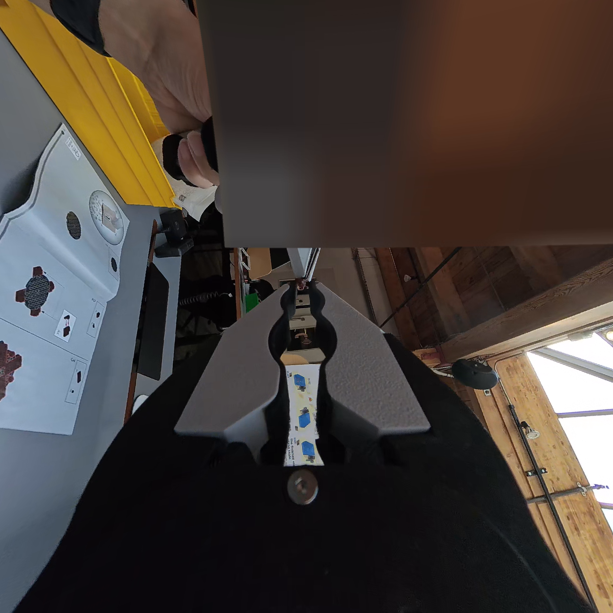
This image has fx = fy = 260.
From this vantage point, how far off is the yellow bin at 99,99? About 0.350 meters.
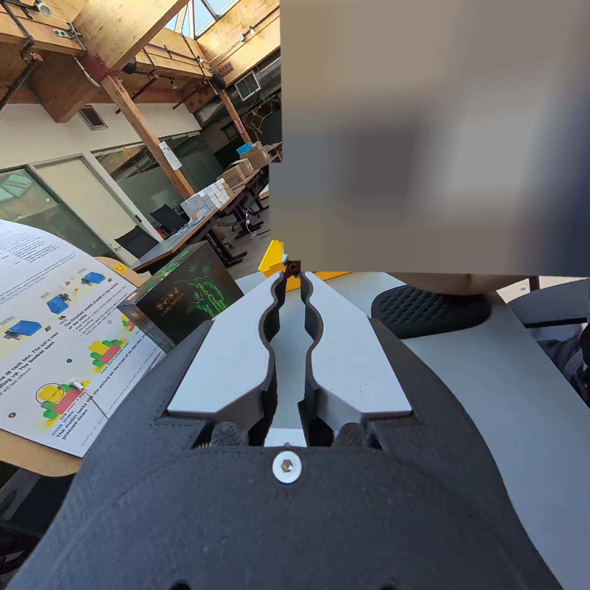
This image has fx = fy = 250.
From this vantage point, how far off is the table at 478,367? About 0.341 meters.
